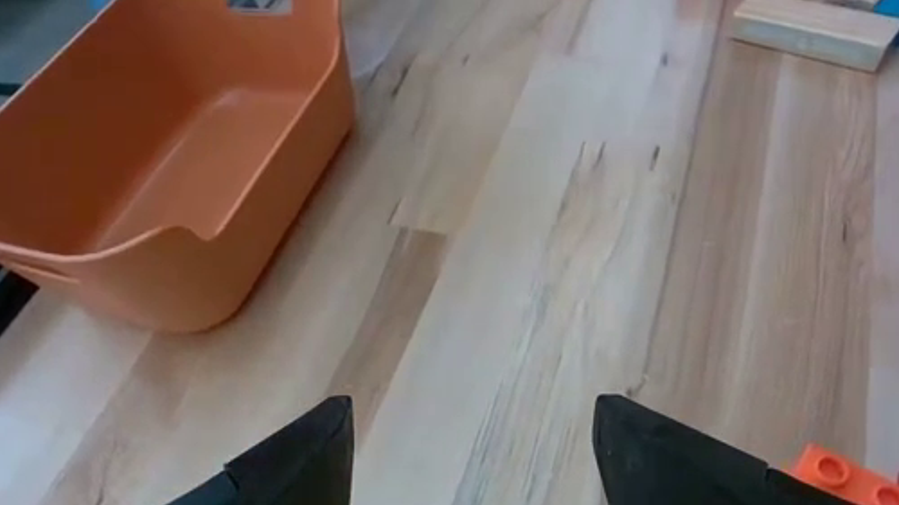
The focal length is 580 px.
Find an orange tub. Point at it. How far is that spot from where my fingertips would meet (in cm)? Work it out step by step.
Where the fingertips would meet: at (473, 425), depth ≈ 11.0 cm
Orange tub: at (128, 184), depth ≈ 35.1 cm
Forward = object depth - fingertip depth = 35.1 - 11.0 = 24.1 cm
Right of the fingertips ≈ -18.6 cm
Down from the fingertips ≈ -10.3 cm
Total distance = sqrt(forward^2 + right^2 + down^2) = sqrt(24.1^2 + (-18.6)^2 + (-10.3)^2) = 32.1 cm
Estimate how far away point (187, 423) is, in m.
0.263
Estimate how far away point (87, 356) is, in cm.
29.6
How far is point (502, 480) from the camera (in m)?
0.220
